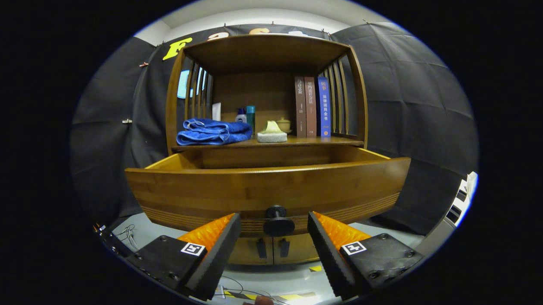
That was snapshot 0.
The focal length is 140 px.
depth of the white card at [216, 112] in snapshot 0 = 55.1 centimetres.
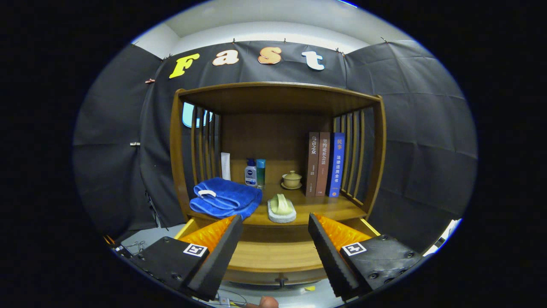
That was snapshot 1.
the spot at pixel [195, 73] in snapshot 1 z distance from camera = 83.4 centimetres.
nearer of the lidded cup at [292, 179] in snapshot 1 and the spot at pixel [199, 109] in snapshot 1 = The spot at pixel [199, 109] in snapshot 1.
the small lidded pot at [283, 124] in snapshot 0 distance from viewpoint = 55.9 centimetres.
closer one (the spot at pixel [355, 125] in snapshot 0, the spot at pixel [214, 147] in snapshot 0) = The spot at pixel [214, 147] in snapshot 0.
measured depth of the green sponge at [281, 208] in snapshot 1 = 33.8 centimetres.
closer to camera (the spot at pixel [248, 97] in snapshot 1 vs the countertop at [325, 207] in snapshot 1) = The spot at pixel [248, 97] in snapshot 1.
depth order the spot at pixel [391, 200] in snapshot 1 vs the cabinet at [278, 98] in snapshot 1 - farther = The spot at pixel [391, 200] in snapshot 1.
